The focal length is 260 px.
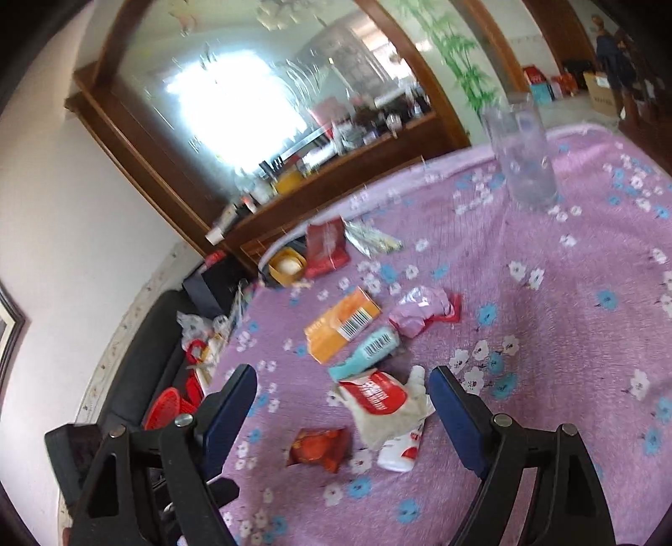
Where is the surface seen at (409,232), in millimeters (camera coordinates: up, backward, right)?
(105, -402, 114)

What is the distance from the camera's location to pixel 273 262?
1.663 feet

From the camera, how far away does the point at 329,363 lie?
0.320m

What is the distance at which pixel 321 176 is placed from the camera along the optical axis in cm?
75.5

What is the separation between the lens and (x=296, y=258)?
51.0 centimetres

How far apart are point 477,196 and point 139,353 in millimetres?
1547

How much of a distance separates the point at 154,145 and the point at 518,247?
1.596 meters

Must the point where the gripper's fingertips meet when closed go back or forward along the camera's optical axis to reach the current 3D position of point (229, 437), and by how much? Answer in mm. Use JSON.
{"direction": "back", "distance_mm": 51}

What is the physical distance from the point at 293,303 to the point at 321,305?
8.2 centimetres

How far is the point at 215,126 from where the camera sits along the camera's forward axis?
885 millimetres

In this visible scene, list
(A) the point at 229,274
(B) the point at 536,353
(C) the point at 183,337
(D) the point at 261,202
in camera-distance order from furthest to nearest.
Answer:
1. (A) the point at 229,274
2. (C) the point at 183,337
3. (D) the point at 261,202
4. (B) the point at 536,353

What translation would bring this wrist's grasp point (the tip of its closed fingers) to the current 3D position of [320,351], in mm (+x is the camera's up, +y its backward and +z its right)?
(-32, -191, -25)

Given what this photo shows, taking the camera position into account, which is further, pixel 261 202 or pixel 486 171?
pixel 261 202

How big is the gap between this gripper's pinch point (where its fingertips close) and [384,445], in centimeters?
10.3

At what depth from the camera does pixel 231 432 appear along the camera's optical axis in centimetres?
8.0

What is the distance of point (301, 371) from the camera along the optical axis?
33.9 cm

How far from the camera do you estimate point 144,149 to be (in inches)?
35.55

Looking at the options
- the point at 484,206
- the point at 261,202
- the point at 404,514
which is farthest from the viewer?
the point at 261,202

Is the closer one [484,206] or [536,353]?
[536,353]

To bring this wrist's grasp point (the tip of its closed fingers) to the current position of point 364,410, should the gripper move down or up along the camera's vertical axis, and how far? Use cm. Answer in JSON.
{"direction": "down", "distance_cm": 5.1}

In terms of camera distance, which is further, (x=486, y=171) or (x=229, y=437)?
(x=486, y=171)

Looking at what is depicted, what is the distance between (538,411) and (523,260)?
0.169 m

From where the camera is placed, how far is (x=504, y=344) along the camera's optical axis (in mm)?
199

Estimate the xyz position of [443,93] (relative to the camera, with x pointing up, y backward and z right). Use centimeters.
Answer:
(54.0, -48.3, 27.5)

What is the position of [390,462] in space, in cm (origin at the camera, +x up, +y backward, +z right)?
(-12.9, -16.9, 4.0)

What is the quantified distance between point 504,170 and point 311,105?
77.2 cm

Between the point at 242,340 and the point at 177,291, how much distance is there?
3.593ft
